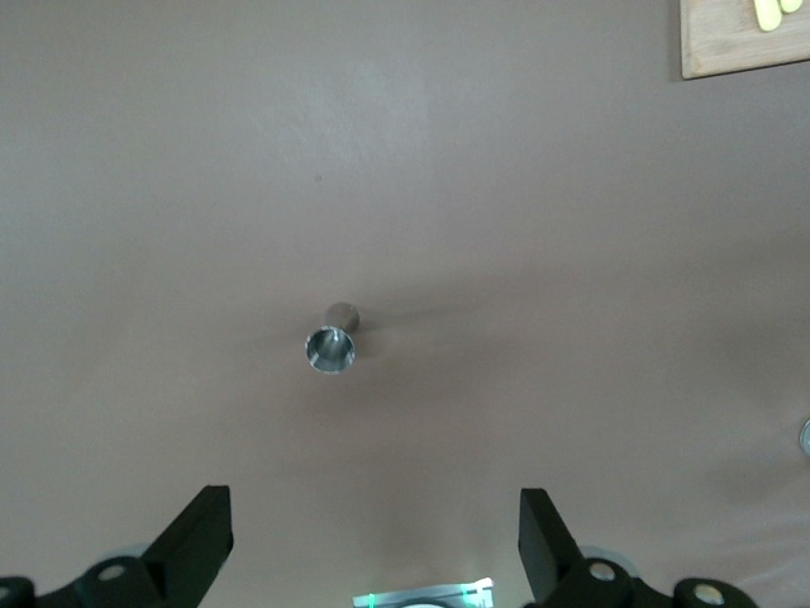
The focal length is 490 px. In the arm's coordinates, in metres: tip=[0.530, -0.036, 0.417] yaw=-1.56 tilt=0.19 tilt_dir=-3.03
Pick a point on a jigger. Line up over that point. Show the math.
Jigger: pixel (333, 346)
Spot straight below the gripper: (393, 264)
Error right in the picture ≈ -0.061 m
Error up in the picture ≈ -0.062 m
Picture right, in the arm's axes = (cos(yaw), sin(yaw)) = (cos(-1.56), sin(-1.56)) = (0.011, -1.000)
Picture up, in the arm's axes = (-sin(yaw), cos(yaw)) = (1.000, 0.011)
Move = error right * picture right + error up * picture up = -0.061 * (0.011, -1.000) + (-0.062) * (1.000, 0.011) = (-0.063, 0.060) m
Target = tip + move = (0.530, -0.036) + (-0.063, 0.060) = (0.467, 0.024) m
Distance to move = sqrt((-0.063)^2 + 0.060^2) = 0.087 m
Lined up to begin with (within 0.02 m)? 0.087 >= 0.02, so no
